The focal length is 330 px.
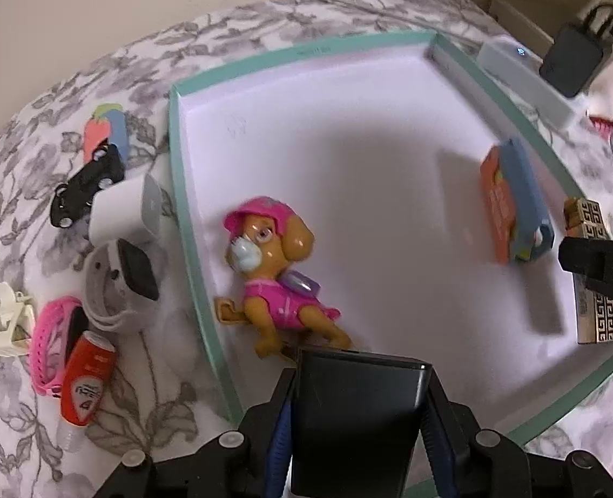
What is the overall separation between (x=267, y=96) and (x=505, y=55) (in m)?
0.219

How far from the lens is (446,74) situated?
0.815 feet

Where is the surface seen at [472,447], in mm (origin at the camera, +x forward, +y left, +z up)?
(61, -39, -47)

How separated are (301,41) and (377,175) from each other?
0.188 meters

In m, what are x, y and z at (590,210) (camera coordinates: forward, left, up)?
(0.132, -0.152, 0.027)

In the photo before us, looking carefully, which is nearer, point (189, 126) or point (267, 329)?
point (267, 329)

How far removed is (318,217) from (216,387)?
4.27 inches

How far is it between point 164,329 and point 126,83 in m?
0.278

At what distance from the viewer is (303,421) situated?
0.091 m

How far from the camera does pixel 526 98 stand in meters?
0.237

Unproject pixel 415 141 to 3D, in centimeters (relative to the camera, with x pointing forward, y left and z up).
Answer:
(21.2, -7.2, 7.6)

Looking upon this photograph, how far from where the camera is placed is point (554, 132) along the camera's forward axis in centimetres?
22.0

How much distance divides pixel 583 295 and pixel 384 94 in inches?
7.80

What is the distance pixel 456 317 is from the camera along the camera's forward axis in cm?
15.8

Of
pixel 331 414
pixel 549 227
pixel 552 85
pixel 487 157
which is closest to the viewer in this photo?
pixel 331 414

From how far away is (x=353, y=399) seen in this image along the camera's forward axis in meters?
0.089

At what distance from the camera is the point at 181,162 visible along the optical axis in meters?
0.191

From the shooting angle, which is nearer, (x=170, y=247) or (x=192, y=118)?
(x=170, y=247)

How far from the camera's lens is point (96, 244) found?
178 millimetres

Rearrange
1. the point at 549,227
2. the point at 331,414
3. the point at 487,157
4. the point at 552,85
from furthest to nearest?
1. the point at 552,85
2. the point at 487,157
3. the point at 549,227
4. the point at 331,414

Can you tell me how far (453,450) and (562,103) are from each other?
296 millimetres

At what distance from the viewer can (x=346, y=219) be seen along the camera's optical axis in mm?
188

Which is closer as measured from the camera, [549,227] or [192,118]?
[549,227]
